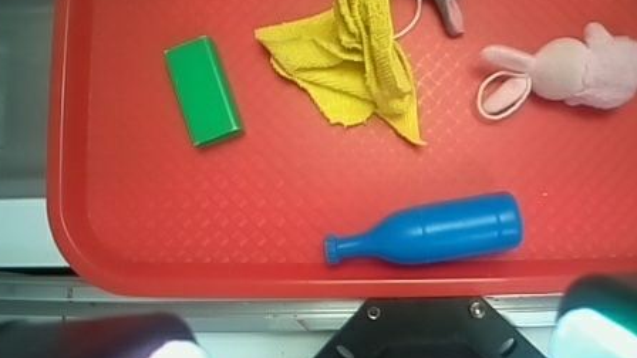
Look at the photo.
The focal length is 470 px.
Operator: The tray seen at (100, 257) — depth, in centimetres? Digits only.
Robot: 26.6
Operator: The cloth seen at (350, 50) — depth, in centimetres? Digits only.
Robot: 26.0
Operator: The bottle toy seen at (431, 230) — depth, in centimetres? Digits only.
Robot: 24.9
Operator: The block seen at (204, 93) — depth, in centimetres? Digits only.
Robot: 27.0
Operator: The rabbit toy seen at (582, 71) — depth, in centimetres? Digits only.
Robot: 24.8
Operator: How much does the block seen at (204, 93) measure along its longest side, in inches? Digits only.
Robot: 2.5
